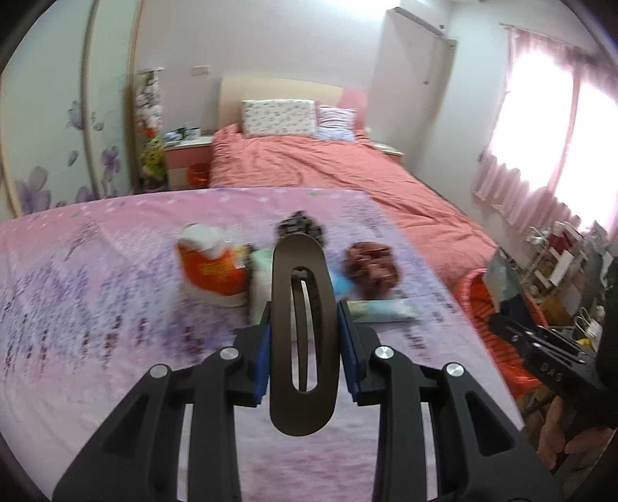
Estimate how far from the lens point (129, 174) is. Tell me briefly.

Close to 1630mm.

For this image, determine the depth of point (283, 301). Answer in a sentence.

It's 110mm away.

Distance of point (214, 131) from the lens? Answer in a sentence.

Point (214, 131) sits about 1879mm away.

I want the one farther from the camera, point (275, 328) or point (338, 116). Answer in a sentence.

Point (338, 116) lies farther out.

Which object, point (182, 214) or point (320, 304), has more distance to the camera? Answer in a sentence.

Point (182, 214) sits farther back.

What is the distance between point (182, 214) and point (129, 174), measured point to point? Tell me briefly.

~1998mm

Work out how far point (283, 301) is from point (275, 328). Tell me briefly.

Estimated: 14mm.

